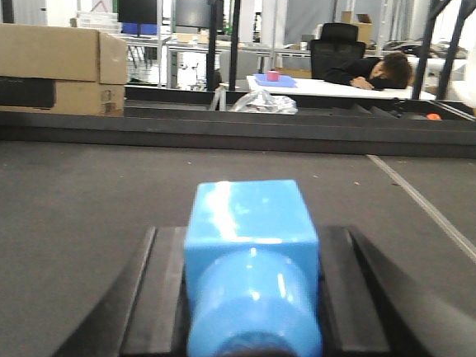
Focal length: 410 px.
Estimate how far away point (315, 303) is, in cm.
8.5
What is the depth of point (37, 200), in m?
0.76
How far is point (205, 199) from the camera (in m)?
0.10
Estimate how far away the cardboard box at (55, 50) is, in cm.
100.9
